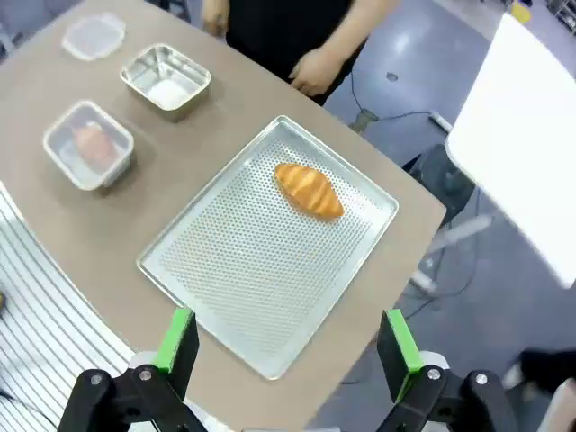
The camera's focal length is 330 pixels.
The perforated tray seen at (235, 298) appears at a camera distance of 0.528 m.
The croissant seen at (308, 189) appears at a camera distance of 0.559 m.
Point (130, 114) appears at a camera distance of 0.599 m.
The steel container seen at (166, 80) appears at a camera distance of 0.640 m.
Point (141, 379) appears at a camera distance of 0.086 m.
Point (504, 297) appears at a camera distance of 1.610 m.
